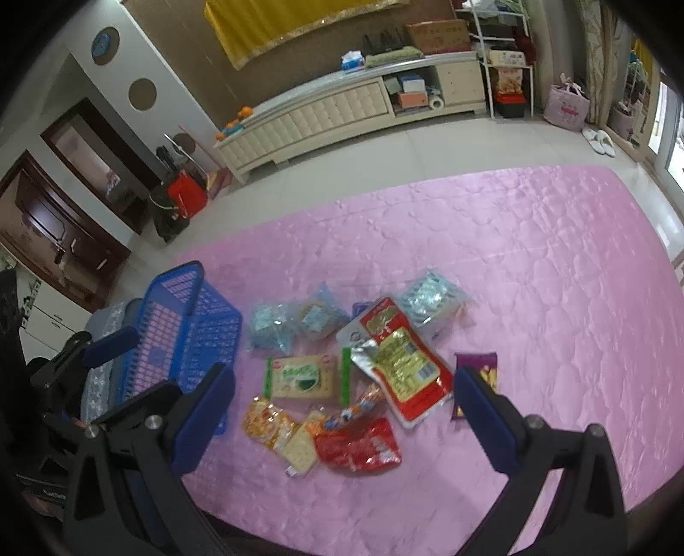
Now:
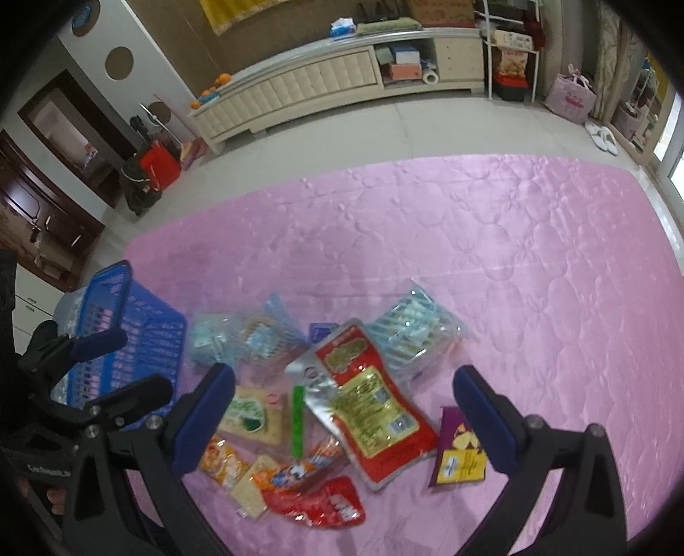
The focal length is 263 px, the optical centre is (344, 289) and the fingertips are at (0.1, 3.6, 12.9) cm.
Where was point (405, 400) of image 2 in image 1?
[428, 351]
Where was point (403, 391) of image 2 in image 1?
[426, 345]
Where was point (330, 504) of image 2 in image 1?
[372, 446]
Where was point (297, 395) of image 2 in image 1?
[345, 354]
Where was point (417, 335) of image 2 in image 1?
[433, 301]
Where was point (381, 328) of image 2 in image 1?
[407, 299]
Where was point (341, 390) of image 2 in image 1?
[379, 347]
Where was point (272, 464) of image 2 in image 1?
[322, 417]
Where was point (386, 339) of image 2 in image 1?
[410, 305]
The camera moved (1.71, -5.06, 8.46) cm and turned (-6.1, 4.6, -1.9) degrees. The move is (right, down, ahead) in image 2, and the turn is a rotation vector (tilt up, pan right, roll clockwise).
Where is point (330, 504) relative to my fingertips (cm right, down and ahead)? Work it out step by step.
Same point in image 1: (372, 446)
Lens distortion: too large to triangulate
Estimated depth ≈ 17.5 cm
Right of the camera ≈ -1.2 cm
Down from the camera ≈ 19.1 cm
From the fingertips = (right, down, depth) − fingertips = (-1.2, 19.1, 17.5) − (0.1, 3.6, 12.9) = (-1.3, 15.5, 4.6) cm
Between the fingers? no
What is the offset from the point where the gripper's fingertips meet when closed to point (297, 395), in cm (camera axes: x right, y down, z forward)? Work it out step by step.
Same point in image 1: (345, 354)
Lens distortion: too large to triangulate
Estimated depth ≈ 22.2 cm
Right of the camera ≈ -4.2 cm
Down from the camera ≈ 9.6 cm
From the fingertips = (right, down, depth) − fingertips = (-4.2, 9.6, 22.2) − (0.1, 3.6, 12.9) = (-4.3, 6.0, 9.3) cm
Between the fingers? no
